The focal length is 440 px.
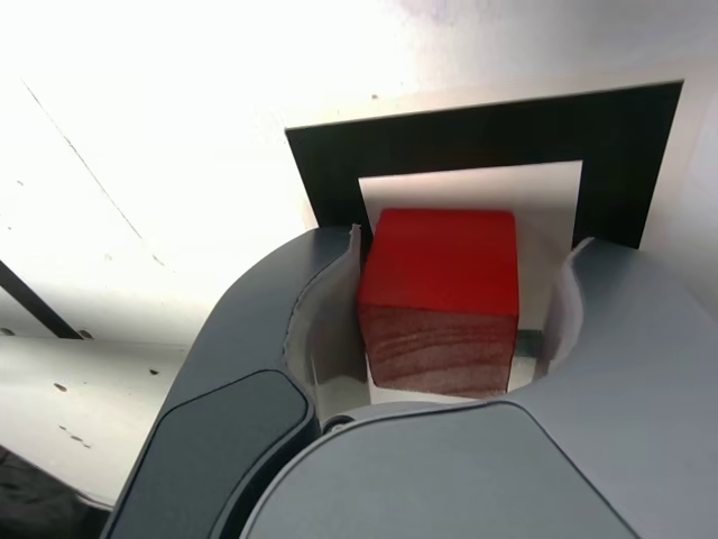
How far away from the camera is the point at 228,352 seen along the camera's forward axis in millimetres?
82

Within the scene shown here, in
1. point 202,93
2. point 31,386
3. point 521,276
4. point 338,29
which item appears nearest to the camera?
point 338,29

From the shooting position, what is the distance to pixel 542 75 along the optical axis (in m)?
0.10

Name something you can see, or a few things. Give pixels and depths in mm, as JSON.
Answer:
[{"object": "red block", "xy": [441, 263], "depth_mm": 115}]

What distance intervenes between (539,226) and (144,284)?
6.56 inches

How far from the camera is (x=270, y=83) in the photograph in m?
0.12

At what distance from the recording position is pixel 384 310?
0.362ft

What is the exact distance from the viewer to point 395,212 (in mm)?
135

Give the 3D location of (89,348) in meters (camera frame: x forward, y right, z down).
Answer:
(0.258, -0.158, 0.047)

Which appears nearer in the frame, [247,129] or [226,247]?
[247,129]

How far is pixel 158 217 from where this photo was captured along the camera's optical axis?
16.4 centimetres

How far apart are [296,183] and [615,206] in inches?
3.66

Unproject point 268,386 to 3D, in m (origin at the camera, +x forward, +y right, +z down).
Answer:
(0.073, -0.015, 0.020)

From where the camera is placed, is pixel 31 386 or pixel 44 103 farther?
pixel 31 386

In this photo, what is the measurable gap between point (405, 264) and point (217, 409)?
63 mm

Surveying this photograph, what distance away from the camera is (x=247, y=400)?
0.07 meters

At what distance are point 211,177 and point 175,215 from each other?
0.03 metres

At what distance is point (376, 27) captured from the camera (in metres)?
0.10
